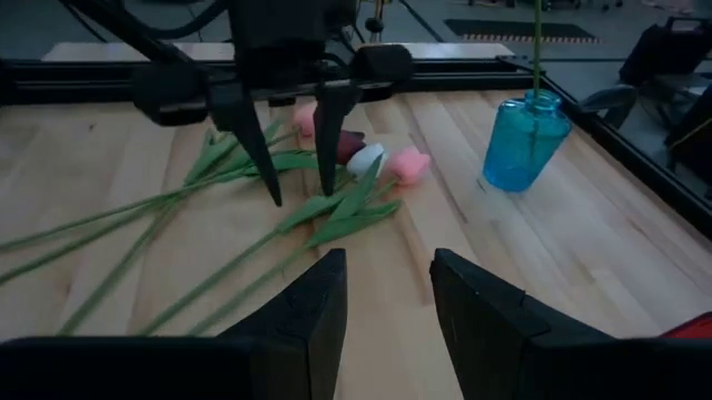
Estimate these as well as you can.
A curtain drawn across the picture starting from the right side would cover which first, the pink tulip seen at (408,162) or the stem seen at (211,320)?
the pink tulip
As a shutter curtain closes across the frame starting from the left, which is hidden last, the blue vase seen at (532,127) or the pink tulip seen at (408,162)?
the blue vase
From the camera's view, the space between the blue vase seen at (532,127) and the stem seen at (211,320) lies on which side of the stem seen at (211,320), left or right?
right
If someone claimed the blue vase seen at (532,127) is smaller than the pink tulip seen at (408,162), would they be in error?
yes
